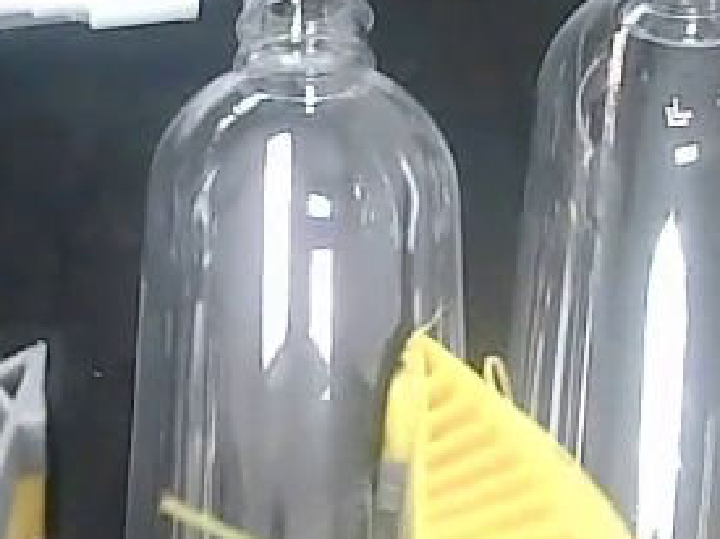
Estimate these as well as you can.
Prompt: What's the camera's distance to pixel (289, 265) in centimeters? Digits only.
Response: 13.6

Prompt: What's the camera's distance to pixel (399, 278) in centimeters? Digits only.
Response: 13.9

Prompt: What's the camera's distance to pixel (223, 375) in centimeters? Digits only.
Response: 13.5

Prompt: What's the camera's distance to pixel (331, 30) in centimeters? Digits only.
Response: 14.6

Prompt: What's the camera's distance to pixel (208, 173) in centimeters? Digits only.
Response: 14.2

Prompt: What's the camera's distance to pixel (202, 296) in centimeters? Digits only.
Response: 13.8

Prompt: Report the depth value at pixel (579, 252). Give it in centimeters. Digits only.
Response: 15.9

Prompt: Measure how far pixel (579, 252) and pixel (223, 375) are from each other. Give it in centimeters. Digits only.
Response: 5.2

